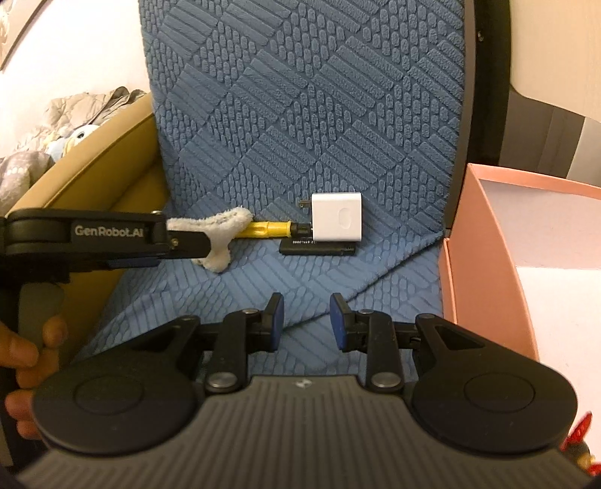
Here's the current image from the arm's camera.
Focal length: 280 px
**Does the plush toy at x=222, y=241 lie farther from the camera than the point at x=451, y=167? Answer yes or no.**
yes

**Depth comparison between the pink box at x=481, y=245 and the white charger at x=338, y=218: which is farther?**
the white charger

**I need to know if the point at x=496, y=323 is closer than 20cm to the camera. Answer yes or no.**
yes

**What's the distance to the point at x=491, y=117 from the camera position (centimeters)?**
17.9cm

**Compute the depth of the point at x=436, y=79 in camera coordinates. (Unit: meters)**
0.191m

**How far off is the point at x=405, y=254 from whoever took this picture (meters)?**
0.270m

